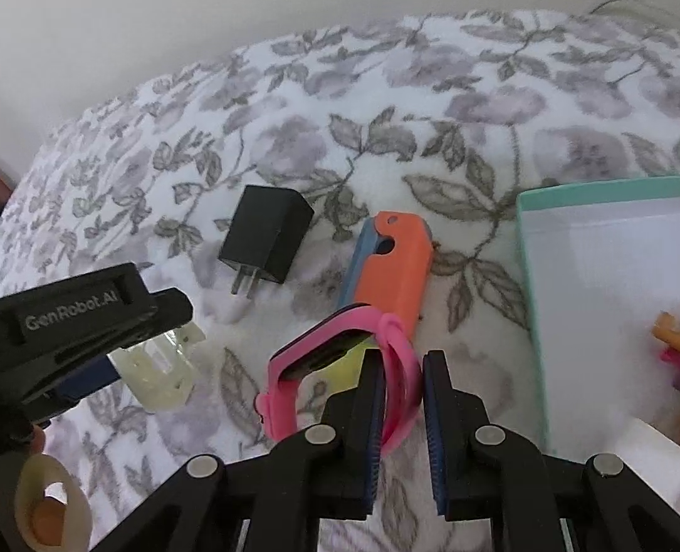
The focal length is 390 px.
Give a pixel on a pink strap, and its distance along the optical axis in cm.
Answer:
[402,369], 11.0 cm

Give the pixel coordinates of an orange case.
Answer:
[396, 266]

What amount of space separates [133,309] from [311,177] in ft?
0.563

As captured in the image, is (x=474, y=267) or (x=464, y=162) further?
(x=464, y=162)

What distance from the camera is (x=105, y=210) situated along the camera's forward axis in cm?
35.2

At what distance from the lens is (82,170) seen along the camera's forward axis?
1.413ft

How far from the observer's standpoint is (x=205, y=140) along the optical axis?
0.332 m

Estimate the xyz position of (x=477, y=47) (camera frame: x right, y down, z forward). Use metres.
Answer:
(0.110, -0.193, 0.268)

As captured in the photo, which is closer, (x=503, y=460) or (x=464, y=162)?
(x=503, y=460)

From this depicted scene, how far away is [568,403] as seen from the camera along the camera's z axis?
5.69 inches

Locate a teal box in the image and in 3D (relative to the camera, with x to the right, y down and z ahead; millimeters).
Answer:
(524, 257), at (82, -8, 158)

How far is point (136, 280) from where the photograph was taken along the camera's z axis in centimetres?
11.6

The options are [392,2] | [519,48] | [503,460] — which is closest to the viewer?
[503,460]

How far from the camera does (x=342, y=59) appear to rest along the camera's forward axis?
0.316 metres

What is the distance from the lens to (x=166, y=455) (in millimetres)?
207

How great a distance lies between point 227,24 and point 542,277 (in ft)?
1.543

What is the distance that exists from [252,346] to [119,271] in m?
0.116

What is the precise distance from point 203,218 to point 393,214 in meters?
0.153

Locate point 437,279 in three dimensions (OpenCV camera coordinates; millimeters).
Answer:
(50, 2, 197)

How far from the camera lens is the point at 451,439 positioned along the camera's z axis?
72 mm
